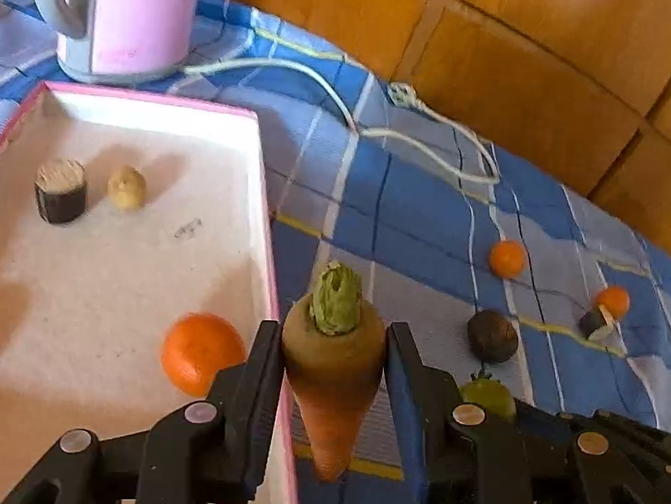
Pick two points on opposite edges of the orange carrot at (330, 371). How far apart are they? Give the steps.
Real size: about 2.5 cm
Endpoints: (287, 371), (381, 371)
Size in pixels = 381 - 287 = 94 px
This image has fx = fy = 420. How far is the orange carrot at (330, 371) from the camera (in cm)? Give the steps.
Depth = focal length * real size / size in pixels = 420 * 2.5 / 94 = 11.2 cm
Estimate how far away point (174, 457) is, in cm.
6.3
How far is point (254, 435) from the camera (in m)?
0.075
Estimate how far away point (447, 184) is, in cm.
41.8
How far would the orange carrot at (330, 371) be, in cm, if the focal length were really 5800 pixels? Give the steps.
Depth = focal length * real size / size in pixels = 5800 * 2.5 / 94 = 154.3 cm
